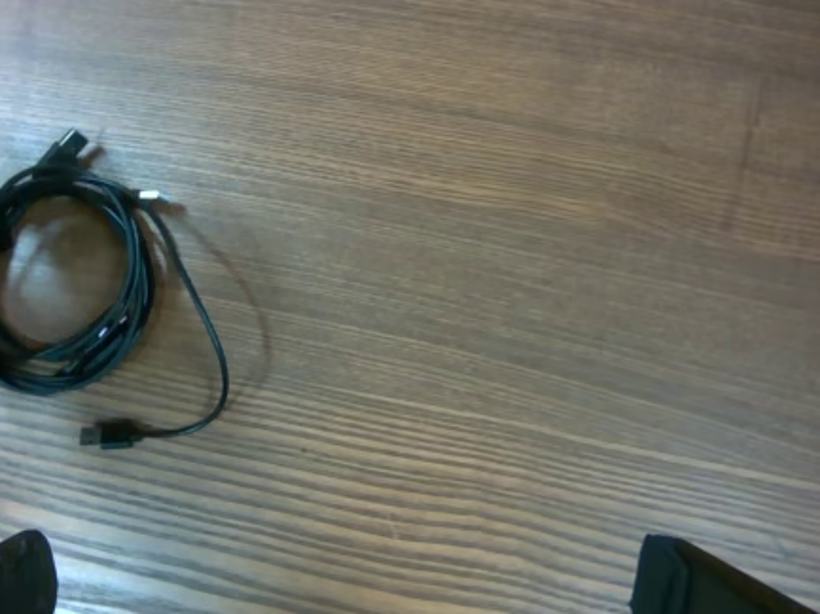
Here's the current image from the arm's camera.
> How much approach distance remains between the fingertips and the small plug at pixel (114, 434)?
22.7 centimetres forward.
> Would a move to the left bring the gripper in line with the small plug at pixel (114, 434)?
yes
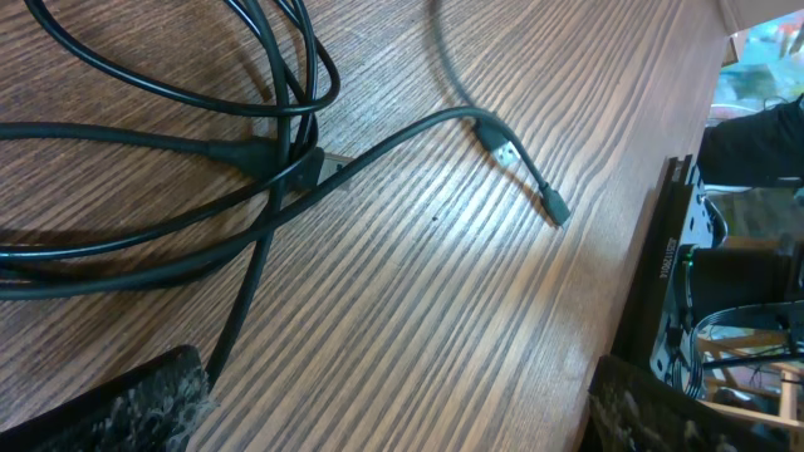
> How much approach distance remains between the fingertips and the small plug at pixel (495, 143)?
15.5 centimetres forward.
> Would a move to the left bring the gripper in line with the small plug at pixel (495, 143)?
no
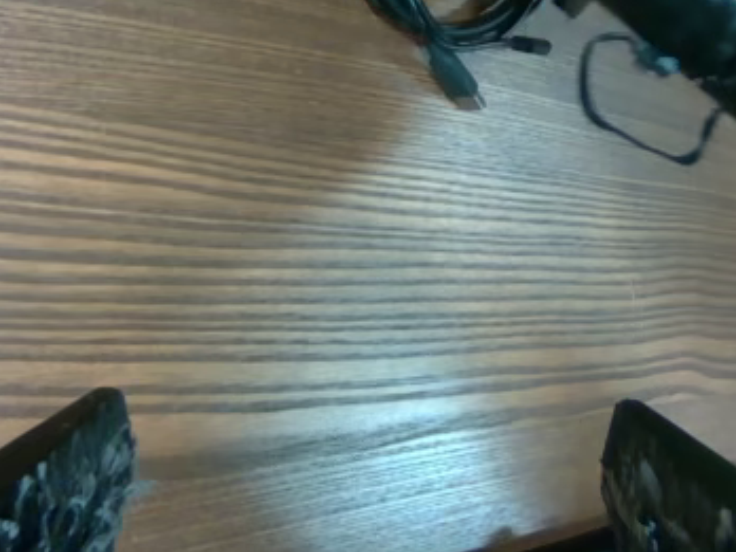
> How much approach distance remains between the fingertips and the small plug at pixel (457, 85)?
24.8 centimetres forward.
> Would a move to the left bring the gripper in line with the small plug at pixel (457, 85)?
no
